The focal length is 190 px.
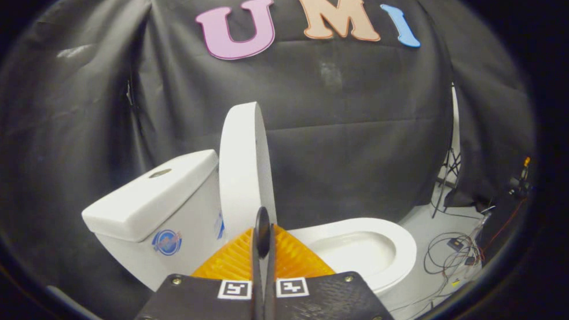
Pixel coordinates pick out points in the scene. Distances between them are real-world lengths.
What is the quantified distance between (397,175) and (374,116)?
34.2 cm

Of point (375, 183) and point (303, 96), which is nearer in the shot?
point (303, 96)

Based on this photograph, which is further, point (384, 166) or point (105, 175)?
point (384, 166)

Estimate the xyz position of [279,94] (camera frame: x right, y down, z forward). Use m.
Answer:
(-0.013, -0.273, 0.655)

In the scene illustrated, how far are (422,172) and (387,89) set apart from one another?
50.2 cm

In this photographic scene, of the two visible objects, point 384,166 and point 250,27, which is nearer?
point 250,27

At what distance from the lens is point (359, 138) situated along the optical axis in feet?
2.38

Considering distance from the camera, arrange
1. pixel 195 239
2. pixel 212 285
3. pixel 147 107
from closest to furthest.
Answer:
pixel 212 285
pixel 195 239
pixel 147 107

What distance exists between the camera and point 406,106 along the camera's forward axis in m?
0.68

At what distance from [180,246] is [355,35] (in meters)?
0.92

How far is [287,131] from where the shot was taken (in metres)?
0.70

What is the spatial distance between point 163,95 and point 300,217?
81.4 cm

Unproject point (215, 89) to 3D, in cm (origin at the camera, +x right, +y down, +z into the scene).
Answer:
(-25.3, -30.4, 62.8)

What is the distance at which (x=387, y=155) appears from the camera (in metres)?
0.75

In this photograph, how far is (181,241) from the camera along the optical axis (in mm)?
217

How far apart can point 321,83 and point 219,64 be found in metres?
0.40

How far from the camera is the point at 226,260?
0.298ft

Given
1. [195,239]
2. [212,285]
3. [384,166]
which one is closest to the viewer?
[212,285]

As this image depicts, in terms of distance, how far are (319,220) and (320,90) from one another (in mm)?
643

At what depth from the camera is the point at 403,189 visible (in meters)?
0.81

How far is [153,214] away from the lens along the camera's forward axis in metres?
0.18

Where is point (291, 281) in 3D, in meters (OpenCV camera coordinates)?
(0.005, 0.063, 0.069)

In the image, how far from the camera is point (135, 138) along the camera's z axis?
0.51 m
